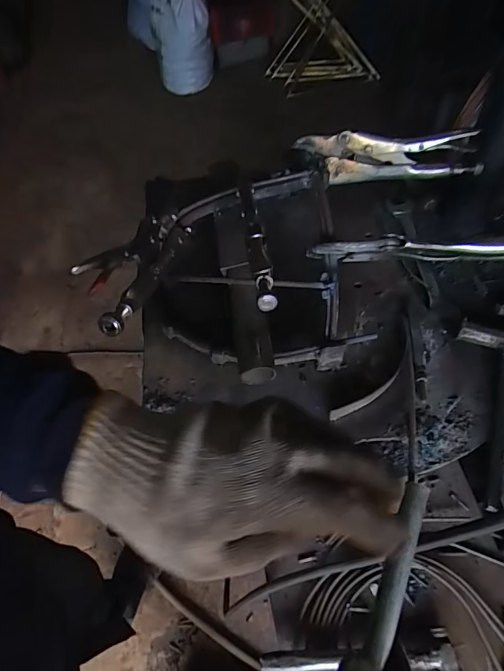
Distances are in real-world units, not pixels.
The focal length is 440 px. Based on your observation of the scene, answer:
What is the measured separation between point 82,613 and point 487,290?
101.1cm

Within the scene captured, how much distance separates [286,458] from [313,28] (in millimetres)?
2733

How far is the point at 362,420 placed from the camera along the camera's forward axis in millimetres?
389

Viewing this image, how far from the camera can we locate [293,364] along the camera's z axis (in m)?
0.42

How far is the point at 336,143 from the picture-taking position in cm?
42.1

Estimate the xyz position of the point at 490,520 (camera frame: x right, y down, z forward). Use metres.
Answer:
(0.198, 0.154, 0.364)

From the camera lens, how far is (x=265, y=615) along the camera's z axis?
1.01 meters

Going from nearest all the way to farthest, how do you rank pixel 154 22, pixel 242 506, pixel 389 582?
pixel 242 506 → pixel 389 582 → pixel 154 22

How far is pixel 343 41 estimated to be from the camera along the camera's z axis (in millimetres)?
2384

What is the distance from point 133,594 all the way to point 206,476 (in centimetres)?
92.9

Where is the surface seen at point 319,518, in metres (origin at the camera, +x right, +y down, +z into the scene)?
(0.035, 0.095, 0.225)

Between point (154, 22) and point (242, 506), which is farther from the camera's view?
point (154, 22)

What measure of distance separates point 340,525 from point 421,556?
464 mm

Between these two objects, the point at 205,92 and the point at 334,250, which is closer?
the point at 334,250

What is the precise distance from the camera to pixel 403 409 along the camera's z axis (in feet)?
1.29

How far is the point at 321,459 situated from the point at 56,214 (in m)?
1.84

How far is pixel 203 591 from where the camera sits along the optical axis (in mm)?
1043

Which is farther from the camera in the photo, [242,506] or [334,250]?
[334,250]

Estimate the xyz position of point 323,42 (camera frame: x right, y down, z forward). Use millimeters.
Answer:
(390, -1591, 2371)

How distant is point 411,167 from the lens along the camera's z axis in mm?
421

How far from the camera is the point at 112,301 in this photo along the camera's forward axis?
1.65 metres

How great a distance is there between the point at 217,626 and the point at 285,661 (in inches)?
22.58

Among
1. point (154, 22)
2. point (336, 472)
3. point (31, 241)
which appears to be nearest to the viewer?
point (336, 472)
